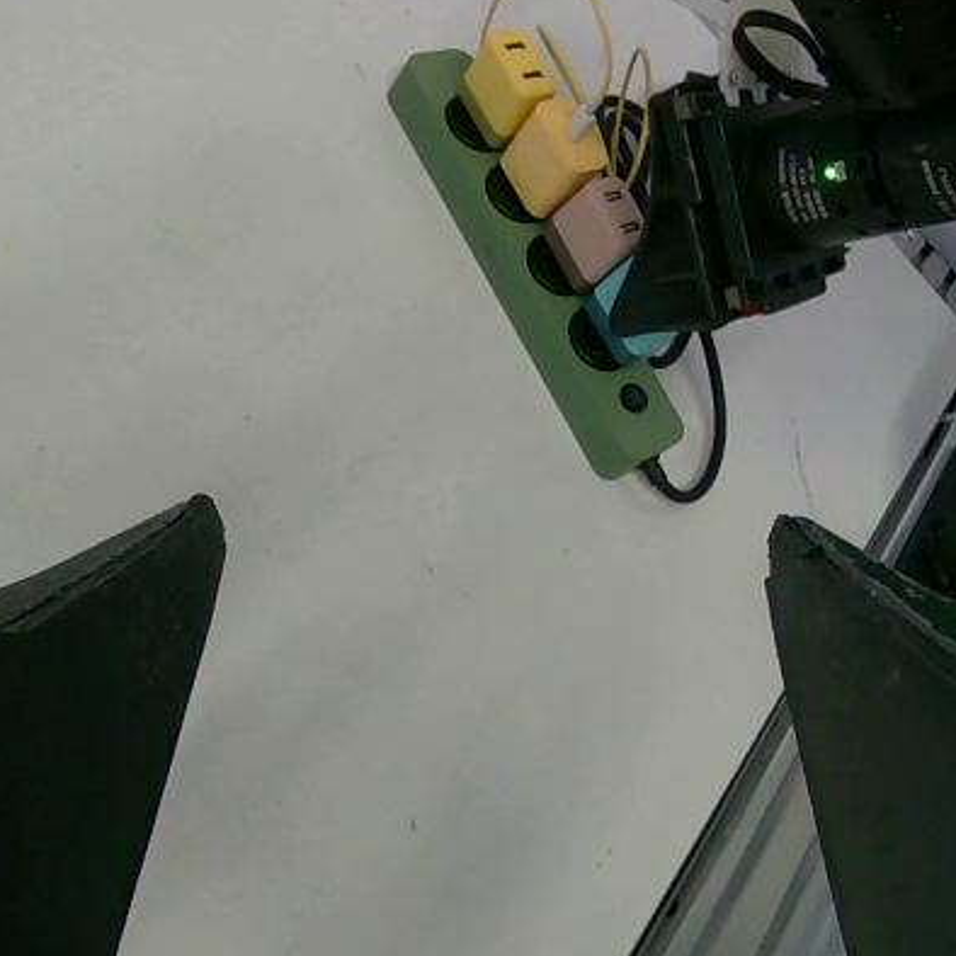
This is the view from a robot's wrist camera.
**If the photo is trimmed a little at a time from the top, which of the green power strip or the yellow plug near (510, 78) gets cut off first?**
the yellow plug

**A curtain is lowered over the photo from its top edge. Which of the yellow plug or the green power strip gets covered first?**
the yellow plug

